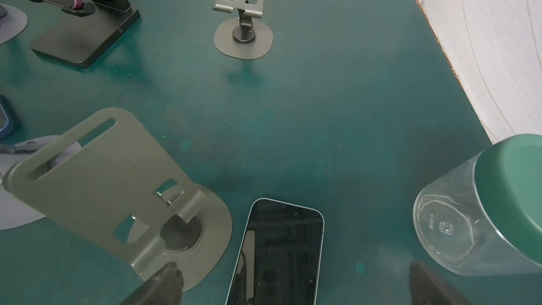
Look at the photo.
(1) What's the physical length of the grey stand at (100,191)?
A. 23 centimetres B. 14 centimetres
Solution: B
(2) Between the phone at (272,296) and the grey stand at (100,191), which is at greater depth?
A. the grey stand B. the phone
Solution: B
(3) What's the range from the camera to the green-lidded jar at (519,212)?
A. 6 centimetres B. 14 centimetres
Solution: B
